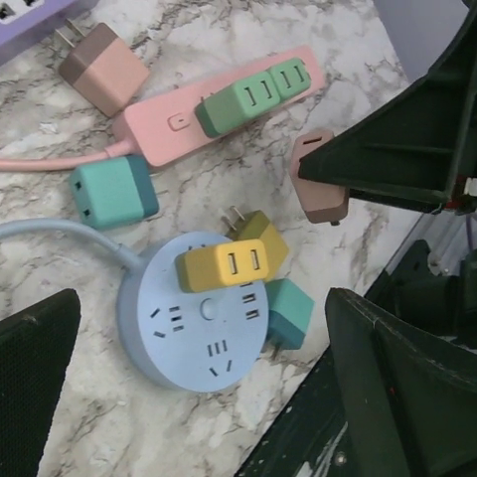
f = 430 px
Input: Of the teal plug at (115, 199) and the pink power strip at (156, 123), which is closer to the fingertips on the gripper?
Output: the teal plug
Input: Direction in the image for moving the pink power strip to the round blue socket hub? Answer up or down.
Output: down
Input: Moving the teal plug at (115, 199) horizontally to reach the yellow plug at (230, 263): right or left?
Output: right
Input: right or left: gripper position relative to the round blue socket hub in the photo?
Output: right
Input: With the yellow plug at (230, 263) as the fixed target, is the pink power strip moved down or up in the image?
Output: down
